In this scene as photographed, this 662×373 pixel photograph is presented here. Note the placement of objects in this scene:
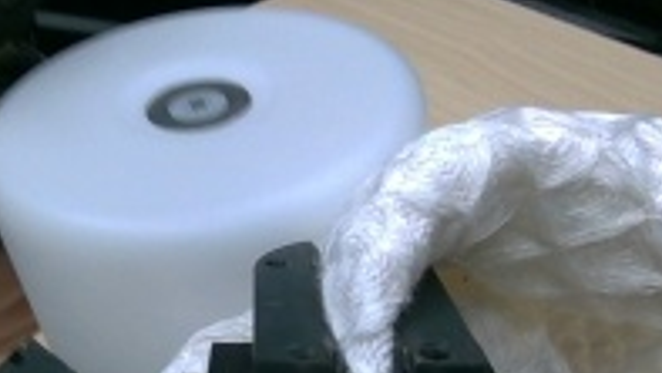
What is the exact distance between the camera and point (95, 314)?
0.113 m

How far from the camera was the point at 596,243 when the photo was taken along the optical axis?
3.93 inches

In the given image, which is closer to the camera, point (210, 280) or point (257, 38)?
point (210, 280)

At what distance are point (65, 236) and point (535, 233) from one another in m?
0.069

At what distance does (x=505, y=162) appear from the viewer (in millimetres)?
95

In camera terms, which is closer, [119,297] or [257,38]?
[119,297]

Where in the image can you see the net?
(636, 257)

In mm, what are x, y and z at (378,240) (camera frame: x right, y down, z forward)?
(5, 7, 88)

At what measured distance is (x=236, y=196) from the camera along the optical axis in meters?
0.105

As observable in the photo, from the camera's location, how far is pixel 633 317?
0.106 meters

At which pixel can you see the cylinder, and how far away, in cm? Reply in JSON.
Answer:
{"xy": [199, 169], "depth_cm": 11.9}

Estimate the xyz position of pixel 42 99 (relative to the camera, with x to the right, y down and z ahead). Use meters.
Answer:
(-0.054, -0.016, 0.134)

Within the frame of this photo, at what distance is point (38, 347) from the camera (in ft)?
0.428

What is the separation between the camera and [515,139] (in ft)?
0.315

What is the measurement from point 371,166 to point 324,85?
0.038m

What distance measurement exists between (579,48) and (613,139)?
0.465 metres

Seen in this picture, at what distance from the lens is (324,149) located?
122 millimetres

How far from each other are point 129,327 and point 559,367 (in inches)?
2.73

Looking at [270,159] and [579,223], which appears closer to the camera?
[579,223]
